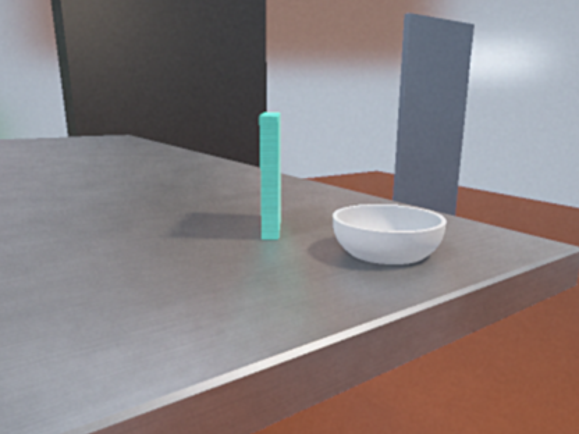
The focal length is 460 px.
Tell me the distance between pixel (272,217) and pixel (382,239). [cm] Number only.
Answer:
8.7
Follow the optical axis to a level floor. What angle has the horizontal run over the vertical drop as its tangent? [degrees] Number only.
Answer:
76
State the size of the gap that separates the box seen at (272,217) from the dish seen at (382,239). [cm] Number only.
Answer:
3.9
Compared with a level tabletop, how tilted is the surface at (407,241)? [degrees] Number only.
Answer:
83
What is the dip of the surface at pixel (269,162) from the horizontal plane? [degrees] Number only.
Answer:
90
